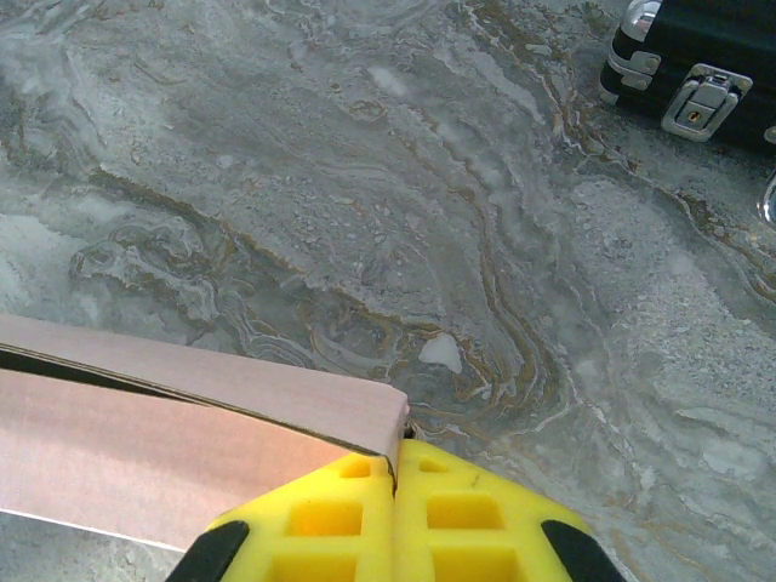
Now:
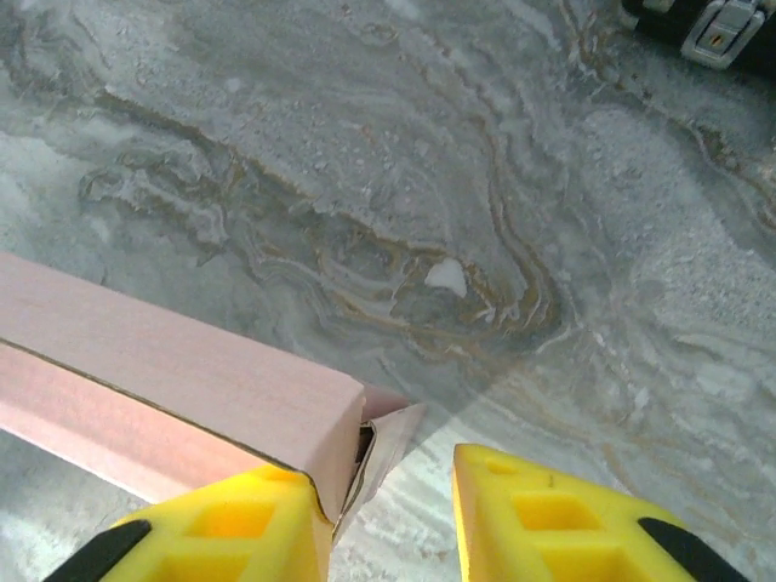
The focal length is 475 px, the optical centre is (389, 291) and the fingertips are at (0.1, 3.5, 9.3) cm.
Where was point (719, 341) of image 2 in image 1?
[723, 415]
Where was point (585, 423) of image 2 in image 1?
[590, 507]
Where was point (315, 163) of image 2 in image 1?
[307, 237]
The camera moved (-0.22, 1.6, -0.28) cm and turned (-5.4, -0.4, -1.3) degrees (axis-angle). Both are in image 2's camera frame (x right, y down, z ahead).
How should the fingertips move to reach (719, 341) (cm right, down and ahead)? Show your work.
Same point in image 1: (723, 415)
Lens distortion: small
Without the rotation = (723, 415) rotated by (5.4, 0.4, 1.3) degrees = (719, 376)
Shift in y = 376 - 341 = 35 px
Pixels from centre = 376 - 291 = 85 px
Depth = (focal length × move down - pixels from centre × move ahead) / shift = (475 × 1.6 - 85 × (-0.28)) / 35 = (760 - (-23.8)) / 35 = 783.8 / 35 = 22.4 cm
Right of the camera ≈ 15.8 cm
Down from the camera ≈ 2.4 cm
Offset = (right, down, depth) - fingertips = (15.8, 2.4, 22.4) - (0.1, 3.5, 9.3) = (15.7, -1.1, 13.1) cm
Would the fingertips close on that exact spot? no
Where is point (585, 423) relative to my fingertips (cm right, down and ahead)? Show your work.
Same point in image 1: (590, 507)
Lens distortion: small
Without the rotation = (590, 507) rotated by (5.4, 0.4, 1.3) degrees = (582, 460)
Shift in y = 460 - 423 = 37 px
Pixels from centre = 460 - 291 = 169 px
Depth = (focal length × move down - pixels from centre × move ahead) / shift = (475 × 1.6 - 169 × (-0.28)) / 37 = (760 - (-47.32)) / 37 = 807.32 / 37 = 21.8 cm
Right of the camera = (x - centre x) × depth / focal length = (585 - 389) × 21.8 / 475 = 9.0 cm
Down from the camera = (y - centre y) × depth / focal length = (423 - 291) × 21.8 / 475 = 6.1 cm
Offset = (right, down, depth) - fingertips = (9.0, 6.1, 21.8) - (0.1, 3.5, 9.3) = (8.9, 2.6, 12.5) cm
Would the fingertips close on that exact spot? no
